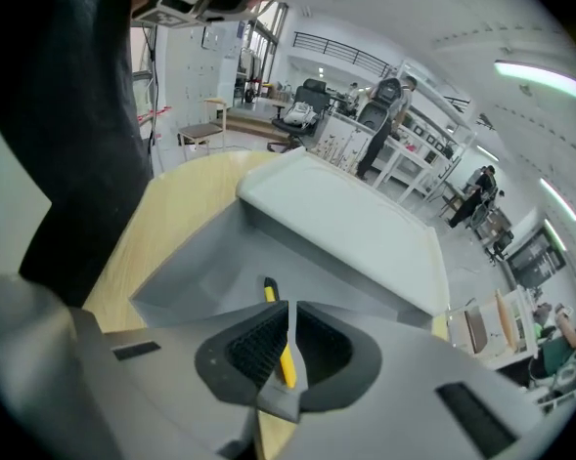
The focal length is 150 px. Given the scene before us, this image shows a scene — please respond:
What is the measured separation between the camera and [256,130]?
2.212 m

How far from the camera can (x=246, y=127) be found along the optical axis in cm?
221.3

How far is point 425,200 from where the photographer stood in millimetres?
2599

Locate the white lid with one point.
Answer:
(346, 229)

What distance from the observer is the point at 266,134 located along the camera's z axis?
7.310 ft

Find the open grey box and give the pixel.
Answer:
(204, 269)

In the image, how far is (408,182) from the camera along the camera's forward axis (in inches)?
100.46

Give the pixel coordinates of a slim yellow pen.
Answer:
(269, 291)
